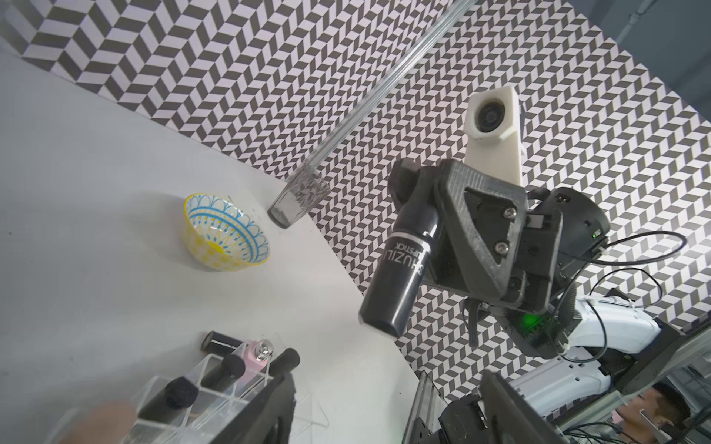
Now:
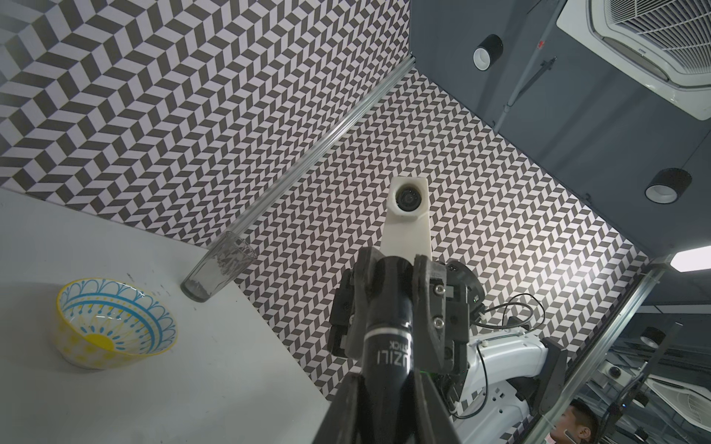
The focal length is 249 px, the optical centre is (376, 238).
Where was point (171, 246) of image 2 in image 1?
[258, 177]
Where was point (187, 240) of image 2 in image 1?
[270, 172]
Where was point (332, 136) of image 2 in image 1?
[407, 62]
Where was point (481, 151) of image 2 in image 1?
[594, 76]
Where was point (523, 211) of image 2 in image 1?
[641, 157]
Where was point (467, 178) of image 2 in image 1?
[567, 112]
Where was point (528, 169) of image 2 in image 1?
[661, 99]
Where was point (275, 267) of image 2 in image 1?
[343, 204]
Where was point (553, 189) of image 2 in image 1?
[695, 128]
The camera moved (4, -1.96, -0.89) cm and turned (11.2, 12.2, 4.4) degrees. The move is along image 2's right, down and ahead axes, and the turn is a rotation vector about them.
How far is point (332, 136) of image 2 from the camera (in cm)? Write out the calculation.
Same point in image 1: (407, 62)
Lens distortion: small, but non-square pixels can throw off triangulation
Estimated depth ≈ 87.1 cm
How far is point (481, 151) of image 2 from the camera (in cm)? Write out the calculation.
Same point in image 1: (594, 76)
Lens distortion: small, but non-square pixels can throw off triangulation
Estimated depth ≈ 83.5 cm
